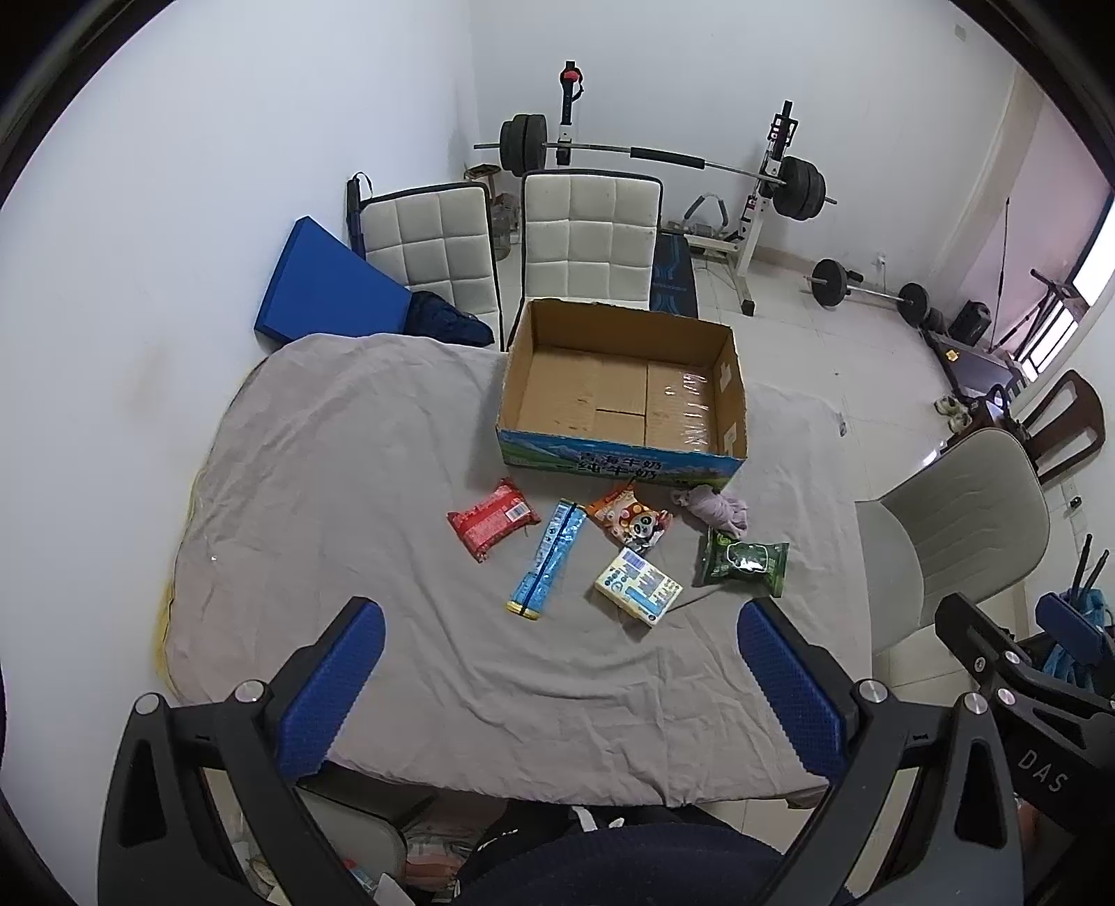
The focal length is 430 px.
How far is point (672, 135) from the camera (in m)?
1.476
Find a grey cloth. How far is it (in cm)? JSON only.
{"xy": [342, 457], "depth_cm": 53.7}
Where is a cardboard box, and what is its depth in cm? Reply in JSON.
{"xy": [617, 391], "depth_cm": 57.4}
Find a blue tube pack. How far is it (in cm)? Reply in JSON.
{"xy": [559, 536], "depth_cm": 49.2}
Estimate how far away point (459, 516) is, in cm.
50.1
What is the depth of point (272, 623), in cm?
41.9
